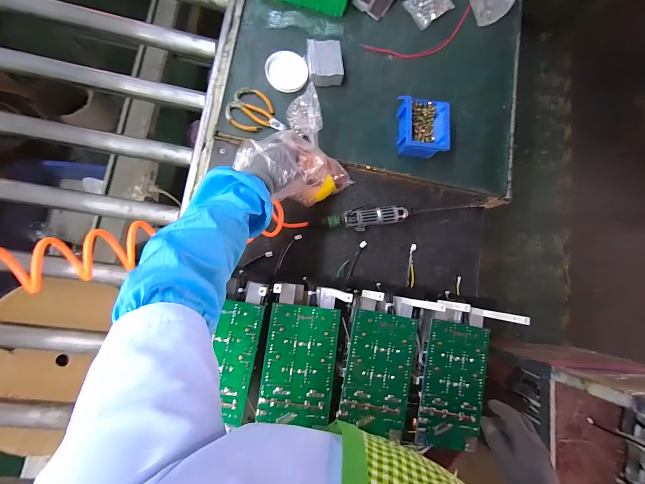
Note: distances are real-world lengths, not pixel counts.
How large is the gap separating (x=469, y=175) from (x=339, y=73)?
41.9 centimetres

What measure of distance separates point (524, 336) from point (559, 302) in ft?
0.875

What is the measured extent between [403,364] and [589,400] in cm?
91.4

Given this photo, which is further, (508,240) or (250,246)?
(508,240)

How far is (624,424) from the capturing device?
35.66 inches

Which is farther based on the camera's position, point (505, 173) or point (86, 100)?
point (86, 100)

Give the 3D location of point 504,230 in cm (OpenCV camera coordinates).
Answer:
(116.9, -7.3, 174.0)

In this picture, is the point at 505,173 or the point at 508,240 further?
the point at 508,240

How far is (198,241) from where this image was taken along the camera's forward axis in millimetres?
314

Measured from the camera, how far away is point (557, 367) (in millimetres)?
900

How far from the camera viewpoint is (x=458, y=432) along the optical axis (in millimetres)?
497

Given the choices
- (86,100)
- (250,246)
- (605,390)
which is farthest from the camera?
(86,100)

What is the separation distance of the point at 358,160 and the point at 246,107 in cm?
29.6

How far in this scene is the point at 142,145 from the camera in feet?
2.084

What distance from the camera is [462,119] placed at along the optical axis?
727mm

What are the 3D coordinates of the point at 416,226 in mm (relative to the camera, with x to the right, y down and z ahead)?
(232, -39, 670)

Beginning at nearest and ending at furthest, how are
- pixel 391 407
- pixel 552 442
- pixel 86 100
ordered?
pixel 391 407
pixel 552 442
pixel 86 100

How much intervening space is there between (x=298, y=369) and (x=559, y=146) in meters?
2.136

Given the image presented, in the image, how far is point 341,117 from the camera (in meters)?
0.676

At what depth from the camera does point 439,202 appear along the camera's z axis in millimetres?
694

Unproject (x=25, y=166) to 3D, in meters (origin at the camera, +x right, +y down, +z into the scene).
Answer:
(-1.272, -0.324, 1.161)

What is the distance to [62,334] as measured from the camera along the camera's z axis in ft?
1.950

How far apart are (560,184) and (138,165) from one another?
7.184 feet
